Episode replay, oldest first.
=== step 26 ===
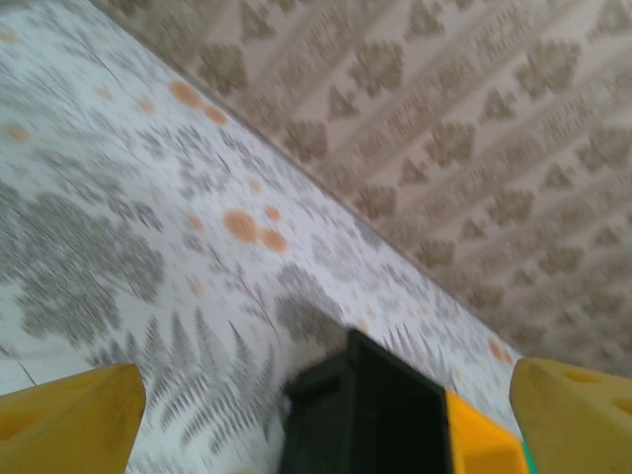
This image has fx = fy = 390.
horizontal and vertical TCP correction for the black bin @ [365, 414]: 0.042 m right and 0.243 m down
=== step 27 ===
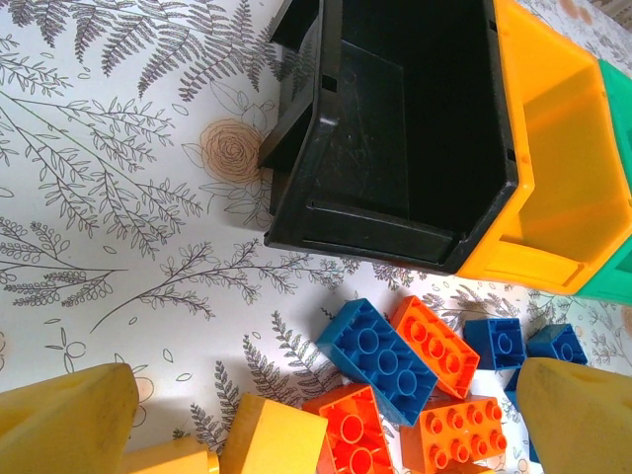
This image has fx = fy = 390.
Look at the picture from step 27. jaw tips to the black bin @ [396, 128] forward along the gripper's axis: 0.217 m
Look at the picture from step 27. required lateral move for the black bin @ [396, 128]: right
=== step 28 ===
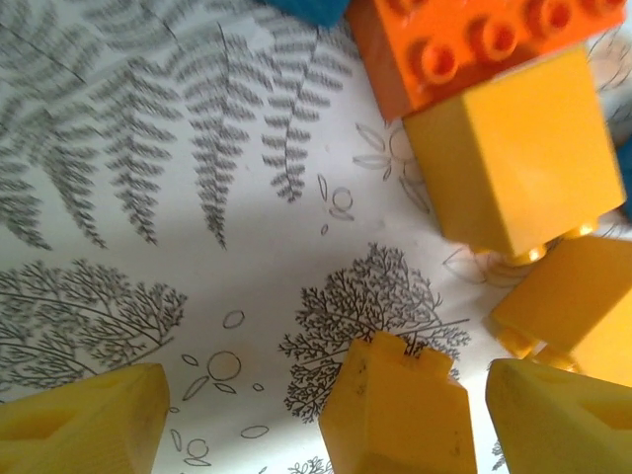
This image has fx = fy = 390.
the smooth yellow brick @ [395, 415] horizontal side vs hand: right
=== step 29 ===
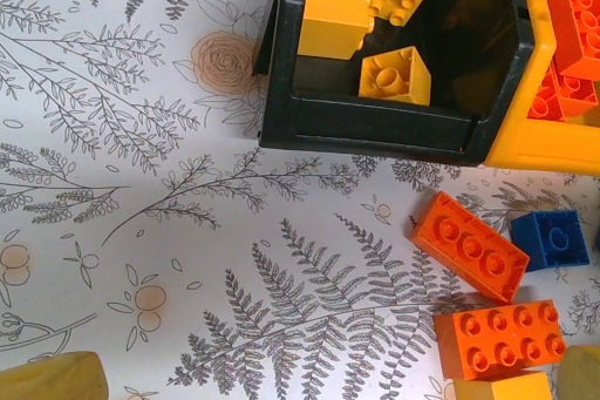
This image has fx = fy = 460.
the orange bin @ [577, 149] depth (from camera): 0.254 m
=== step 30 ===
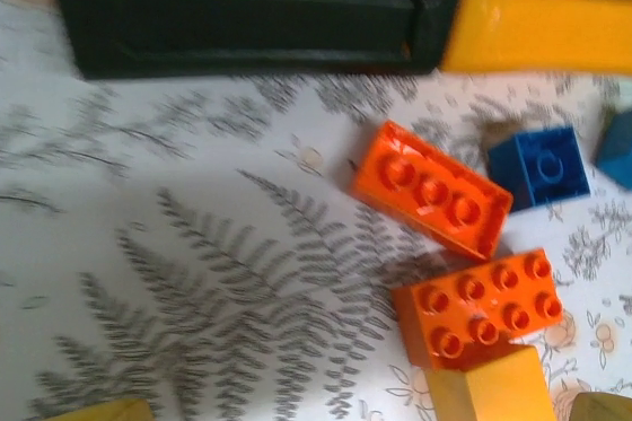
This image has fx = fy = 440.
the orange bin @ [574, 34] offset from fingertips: 0.086 m right, 0.075 m up and 0.124 m forward
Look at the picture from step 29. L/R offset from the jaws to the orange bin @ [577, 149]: 0.140 m right
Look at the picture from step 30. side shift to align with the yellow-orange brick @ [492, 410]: 0.046 m right
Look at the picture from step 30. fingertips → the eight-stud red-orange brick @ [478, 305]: 0.088 m
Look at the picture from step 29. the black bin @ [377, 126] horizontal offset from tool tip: 0.024 m right
